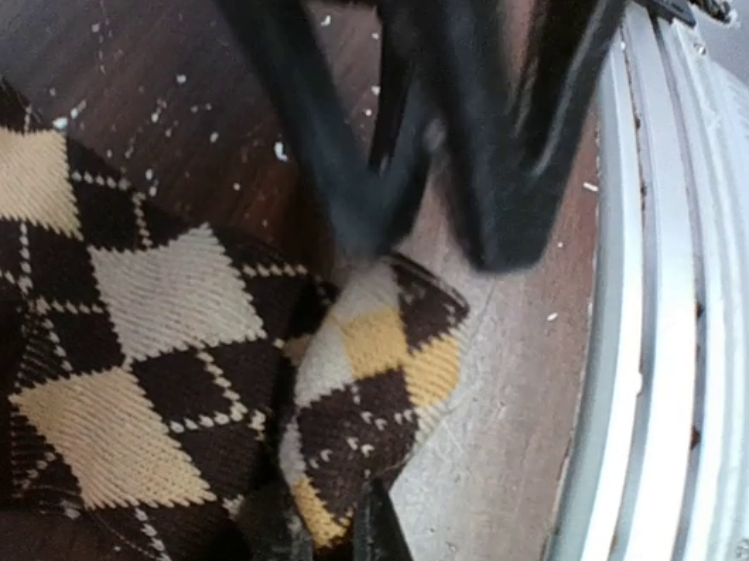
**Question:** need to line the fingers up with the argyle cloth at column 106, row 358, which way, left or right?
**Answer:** Left

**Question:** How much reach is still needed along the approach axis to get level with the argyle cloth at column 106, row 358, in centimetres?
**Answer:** Approx. 1.5 cm

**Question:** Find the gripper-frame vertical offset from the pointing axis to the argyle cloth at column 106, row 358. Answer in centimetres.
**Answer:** Up: 2.5 cm

